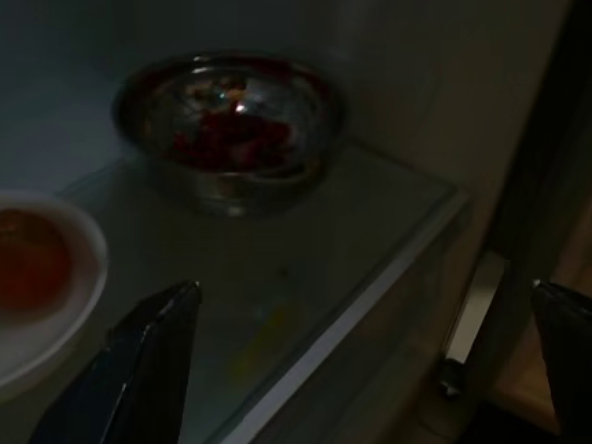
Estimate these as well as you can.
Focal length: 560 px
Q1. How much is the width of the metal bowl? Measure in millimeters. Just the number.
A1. 163

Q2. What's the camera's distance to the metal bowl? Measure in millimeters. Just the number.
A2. 443

